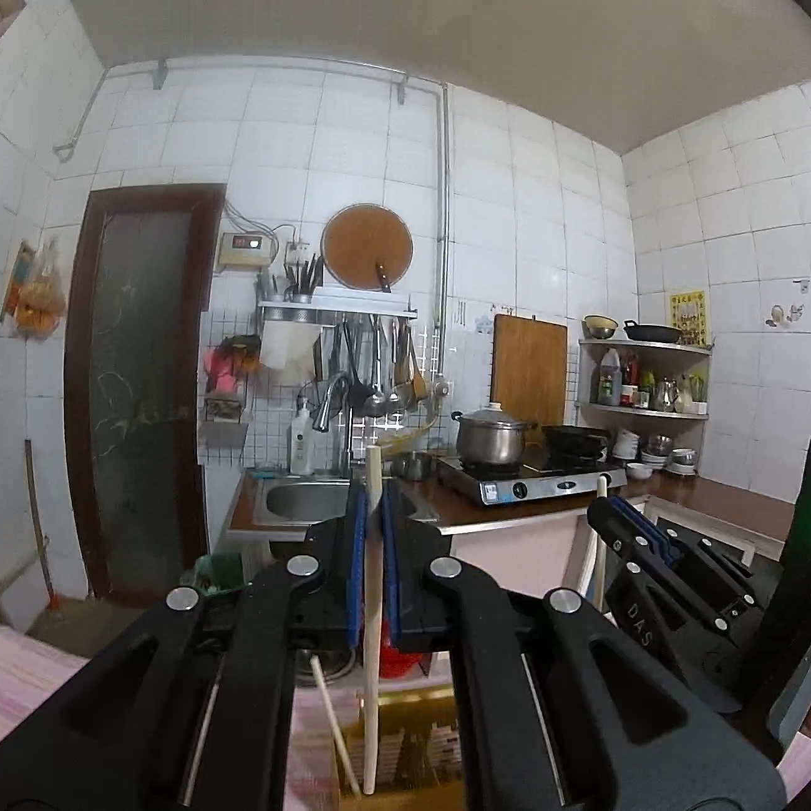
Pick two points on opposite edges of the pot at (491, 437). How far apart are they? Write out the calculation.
Actual size ≈ 21.6 cm
Edge pixels: (494, 402), (494, 465)
Apparent size = 465 - 402 = 63 px
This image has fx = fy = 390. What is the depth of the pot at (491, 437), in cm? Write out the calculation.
Depth = focal length · actual size / apparent size = 390 · 21.6 / 63 = 133.7 cm
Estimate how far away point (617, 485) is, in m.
1.26
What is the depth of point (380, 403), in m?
1.42
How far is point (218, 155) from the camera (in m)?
1.30
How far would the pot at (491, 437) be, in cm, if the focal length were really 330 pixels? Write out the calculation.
Depth = focal length · actual size / apparent size = 330 · 21.6 / 63 = 113.1 cm
